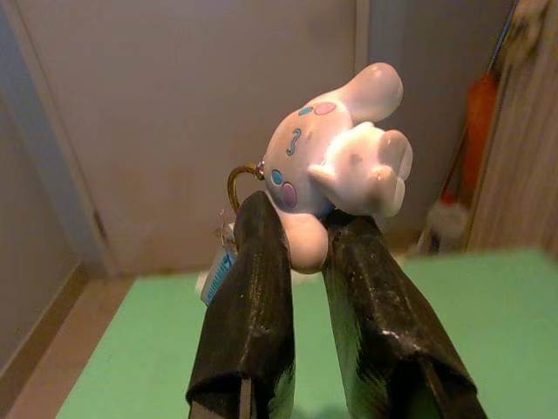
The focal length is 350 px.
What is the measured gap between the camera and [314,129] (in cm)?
9.1

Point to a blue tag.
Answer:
[219, 274]

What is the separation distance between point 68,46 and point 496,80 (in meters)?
1.061

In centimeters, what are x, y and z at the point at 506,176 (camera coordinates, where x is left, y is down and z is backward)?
(-49.2, -5.8, -75.4)

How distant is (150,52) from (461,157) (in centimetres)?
88.9

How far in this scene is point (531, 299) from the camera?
0.418 meters

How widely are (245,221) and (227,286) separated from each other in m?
0.022

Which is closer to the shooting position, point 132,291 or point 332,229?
point 332,229

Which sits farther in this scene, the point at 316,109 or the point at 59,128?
the point at 59,128

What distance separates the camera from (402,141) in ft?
0.272

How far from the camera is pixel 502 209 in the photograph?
77.0 centimetres

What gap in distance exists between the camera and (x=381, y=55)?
91.6 centimetres

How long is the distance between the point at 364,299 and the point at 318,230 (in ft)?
0.091

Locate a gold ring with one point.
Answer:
(232, 182)

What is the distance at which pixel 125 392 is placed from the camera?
34.8 centimetres

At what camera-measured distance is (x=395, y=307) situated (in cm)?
6.0

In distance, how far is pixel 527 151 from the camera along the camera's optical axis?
2.259 ft

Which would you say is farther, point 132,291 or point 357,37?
point 357,37

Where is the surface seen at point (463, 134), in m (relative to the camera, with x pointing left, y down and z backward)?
(-0.517, -0.190, -0.975)
